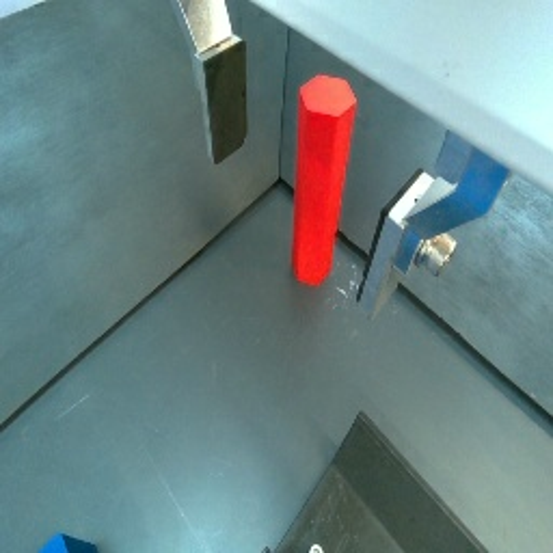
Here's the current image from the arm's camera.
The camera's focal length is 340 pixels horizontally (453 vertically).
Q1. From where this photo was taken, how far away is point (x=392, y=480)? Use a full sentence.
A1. The estimated depth of point (x=392, y=480) from the camera is 24.1 centimeters.

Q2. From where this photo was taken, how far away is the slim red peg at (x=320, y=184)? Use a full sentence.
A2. The estimated depth of the slim red peg at (x=320, y=184) from the camera is 26.9 centimeters.

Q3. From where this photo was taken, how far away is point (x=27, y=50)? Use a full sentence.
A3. The estimated depth of point (x=27, y=50) from the camera is 27.9 centimeters.

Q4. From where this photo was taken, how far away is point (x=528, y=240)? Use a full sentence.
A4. The estimated depth of point (x=528, y=240) from the camera is 28.5 centimeters.

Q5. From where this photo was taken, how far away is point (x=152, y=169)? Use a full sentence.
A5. The estimated depth of point (x=152, y=169) from the camera is 33.4 centimeters.

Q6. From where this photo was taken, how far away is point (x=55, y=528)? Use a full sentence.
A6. The estimated depth of point (x=55, y=528) from the camera is 25.3 centimeters.

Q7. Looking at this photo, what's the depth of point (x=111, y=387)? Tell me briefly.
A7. Measured from the camera, point (x=111, y=387) is 30.3 centimeters away.

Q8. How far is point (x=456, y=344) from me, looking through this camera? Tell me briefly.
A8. The photo places point (x=456, y=344) at a depth of 31.8 centimeters.

